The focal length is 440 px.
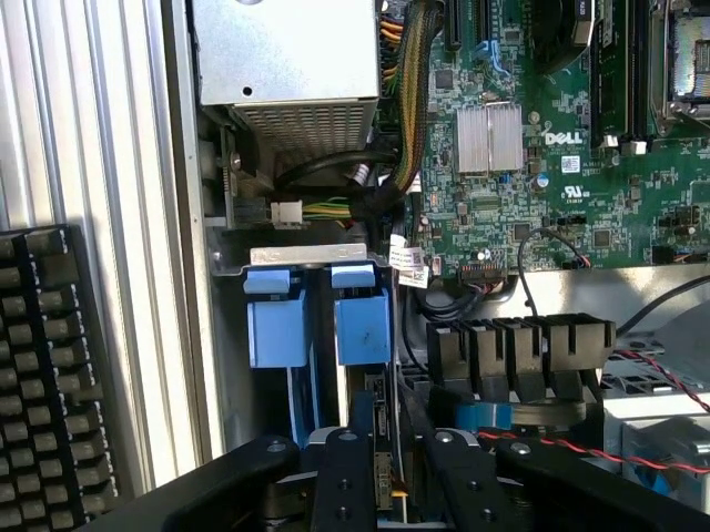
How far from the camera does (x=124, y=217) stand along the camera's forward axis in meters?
0.322

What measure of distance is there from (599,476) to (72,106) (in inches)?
14.76

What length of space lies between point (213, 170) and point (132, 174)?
19.1 centimetres

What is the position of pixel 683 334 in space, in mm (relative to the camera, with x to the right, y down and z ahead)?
(205, 39, 268)

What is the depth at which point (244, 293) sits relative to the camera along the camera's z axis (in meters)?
0.177

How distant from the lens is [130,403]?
337 millimetres

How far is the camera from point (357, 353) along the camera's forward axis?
17.2 centimetres

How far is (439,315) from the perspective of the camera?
11.81 inches

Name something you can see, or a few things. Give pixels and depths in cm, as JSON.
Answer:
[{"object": "disk", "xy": [383, 412], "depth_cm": 18.1}, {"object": "black keyboard", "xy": [56, 378], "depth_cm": 29.6}]

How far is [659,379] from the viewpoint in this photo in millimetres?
260

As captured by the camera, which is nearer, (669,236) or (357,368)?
(357,368)

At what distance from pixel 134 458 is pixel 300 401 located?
21.9cm

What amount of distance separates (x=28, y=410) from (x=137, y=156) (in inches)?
7.54

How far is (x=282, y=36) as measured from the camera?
5.91 inches

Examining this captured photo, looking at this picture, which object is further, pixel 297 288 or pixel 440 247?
pixel 440 247

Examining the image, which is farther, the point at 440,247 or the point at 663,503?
the point at 440,247

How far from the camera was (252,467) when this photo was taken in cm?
9.2

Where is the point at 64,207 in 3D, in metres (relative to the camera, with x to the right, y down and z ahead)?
(-0.213, -0.047, 0.319)
